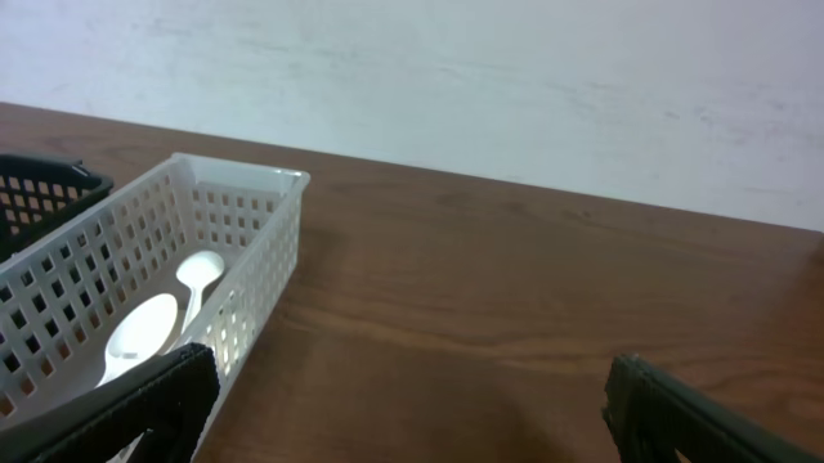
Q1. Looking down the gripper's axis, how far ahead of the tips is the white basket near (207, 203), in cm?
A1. 27.3

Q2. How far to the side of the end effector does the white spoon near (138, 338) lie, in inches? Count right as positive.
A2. -7.3

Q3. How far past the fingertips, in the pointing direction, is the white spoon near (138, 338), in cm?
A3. 15.4

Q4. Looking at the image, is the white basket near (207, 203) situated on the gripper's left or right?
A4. left

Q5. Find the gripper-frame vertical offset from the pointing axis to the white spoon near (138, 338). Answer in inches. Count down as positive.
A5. 4.5

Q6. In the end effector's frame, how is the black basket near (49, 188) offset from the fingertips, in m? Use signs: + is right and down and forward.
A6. [-0.285, 0.035, 0.237]

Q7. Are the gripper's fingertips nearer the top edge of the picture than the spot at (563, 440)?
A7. Yes.

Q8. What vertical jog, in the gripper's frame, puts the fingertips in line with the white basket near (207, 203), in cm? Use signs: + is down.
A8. 6.1

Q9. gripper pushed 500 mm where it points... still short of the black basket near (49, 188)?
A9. No.

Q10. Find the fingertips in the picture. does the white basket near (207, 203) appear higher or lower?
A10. Higher.

